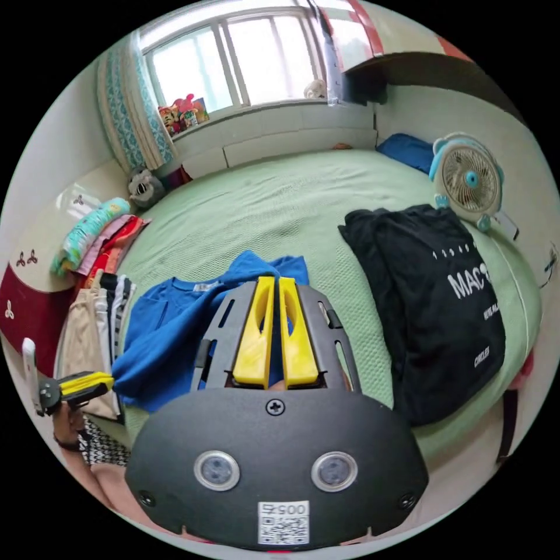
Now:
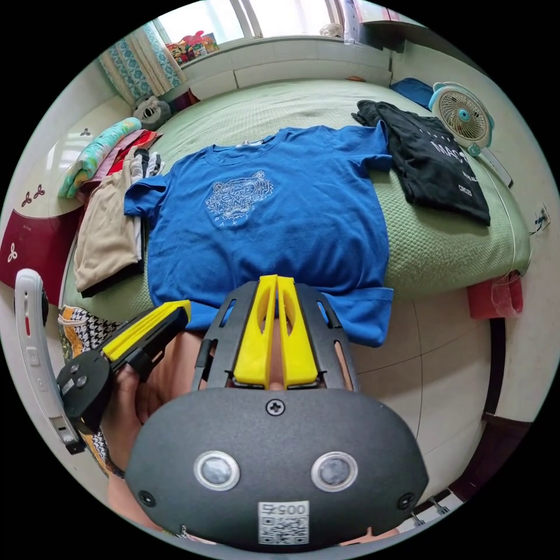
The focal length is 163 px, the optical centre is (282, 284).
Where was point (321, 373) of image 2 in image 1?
on the gripper
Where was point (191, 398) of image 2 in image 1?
on the gripper
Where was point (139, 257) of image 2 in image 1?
[118, 413]
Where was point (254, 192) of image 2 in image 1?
hidden
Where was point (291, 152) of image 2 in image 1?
hidden
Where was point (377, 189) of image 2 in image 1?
hidden
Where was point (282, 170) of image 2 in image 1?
hidden
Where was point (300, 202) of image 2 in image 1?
hidden
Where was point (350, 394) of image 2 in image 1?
on the gripper
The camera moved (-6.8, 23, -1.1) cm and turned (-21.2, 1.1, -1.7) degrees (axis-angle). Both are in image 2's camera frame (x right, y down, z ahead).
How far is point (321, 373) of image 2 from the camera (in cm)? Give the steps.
Match in image 1: it moves with the camera, so can't triangulate
Depth by eye ≈ 6.1 cm
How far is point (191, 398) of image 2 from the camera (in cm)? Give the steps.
Match in image 1: it moves with the camera, so can't triangulate
Depth by eye ≈ 4.4 cm
